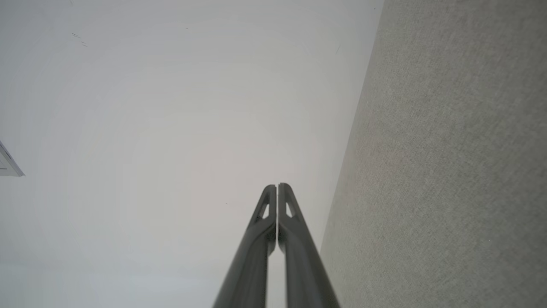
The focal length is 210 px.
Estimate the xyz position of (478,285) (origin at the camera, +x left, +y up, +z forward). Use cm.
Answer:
(-14.1, -9.2, 13.7)

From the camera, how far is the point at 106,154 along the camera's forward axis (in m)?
0.543

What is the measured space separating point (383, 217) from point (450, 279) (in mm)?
103

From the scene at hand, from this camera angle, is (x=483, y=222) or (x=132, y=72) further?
(x=132, y=72)

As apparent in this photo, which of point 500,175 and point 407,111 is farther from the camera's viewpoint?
point 407,111

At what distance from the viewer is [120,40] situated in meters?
0.442

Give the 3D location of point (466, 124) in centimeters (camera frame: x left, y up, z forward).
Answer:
(-14.2, 2.0, 15.0)

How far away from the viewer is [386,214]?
0.833 ft

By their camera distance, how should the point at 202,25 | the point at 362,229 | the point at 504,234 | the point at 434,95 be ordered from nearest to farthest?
the point at 504,234 < the point at 434,95 < the point at 362,229 < the point at 202,25

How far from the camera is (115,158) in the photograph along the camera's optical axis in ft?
1.804

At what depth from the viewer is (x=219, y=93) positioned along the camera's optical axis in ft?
1.664

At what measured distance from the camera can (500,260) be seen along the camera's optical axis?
0.124m

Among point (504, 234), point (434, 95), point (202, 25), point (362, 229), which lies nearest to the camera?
point (504, 234)

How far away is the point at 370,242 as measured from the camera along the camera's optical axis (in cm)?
29.3

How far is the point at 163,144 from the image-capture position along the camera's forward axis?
547 mm

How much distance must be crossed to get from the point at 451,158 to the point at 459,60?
0.248 feet

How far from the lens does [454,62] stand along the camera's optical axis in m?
0.162

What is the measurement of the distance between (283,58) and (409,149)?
36.2 cm

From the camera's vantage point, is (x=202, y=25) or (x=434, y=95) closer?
(x=434, y=95)

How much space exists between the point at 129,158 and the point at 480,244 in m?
0.667

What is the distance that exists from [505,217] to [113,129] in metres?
0.677

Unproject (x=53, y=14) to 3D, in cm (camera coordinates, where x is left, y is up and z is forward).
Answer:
(45.9, 28.7, 41.2)

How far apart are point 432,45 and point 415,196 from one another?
140 millimetres
